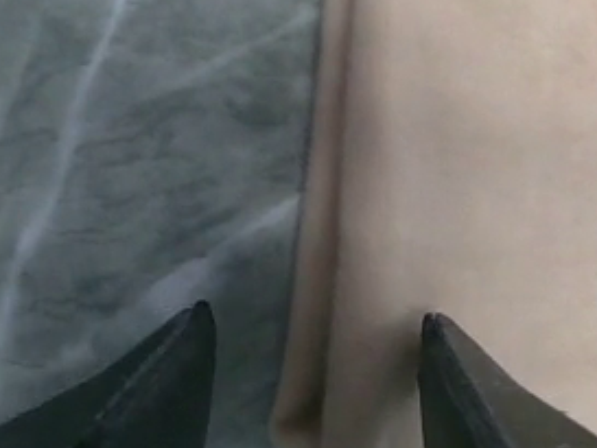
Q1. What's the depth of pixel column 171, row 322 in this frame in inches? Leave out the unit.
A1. 5.5

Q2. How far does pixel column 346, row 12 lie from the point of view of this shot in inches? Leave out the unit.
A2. 6.0

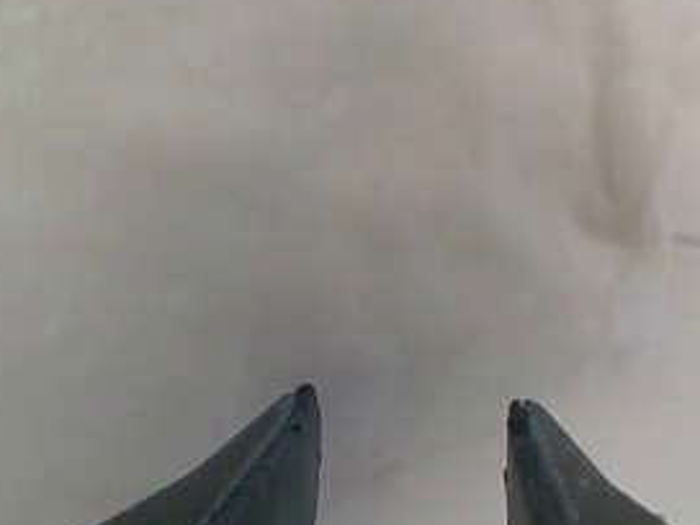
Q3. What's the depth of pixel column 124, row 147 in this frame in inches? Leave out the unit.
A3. 8.0

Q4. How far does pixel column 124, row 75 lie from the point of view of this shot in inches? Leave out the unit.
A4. 7.9

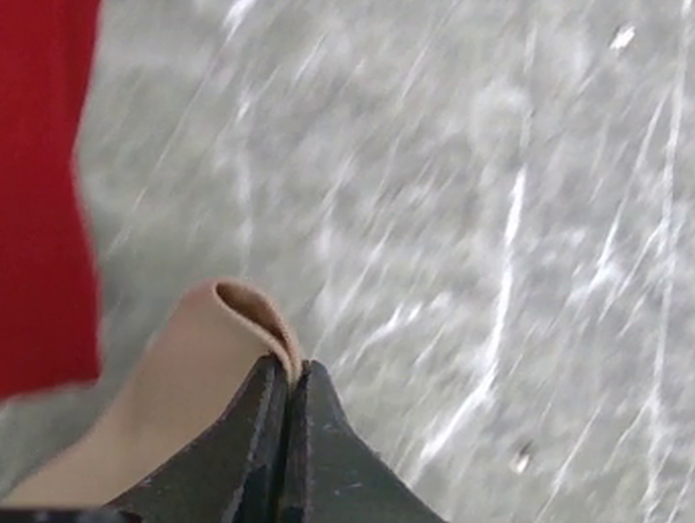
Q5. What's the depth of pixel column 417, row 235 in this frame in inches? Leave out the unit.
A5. 12.5

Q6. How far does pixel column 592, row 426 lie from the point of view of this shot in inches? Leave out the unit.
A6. 14.8

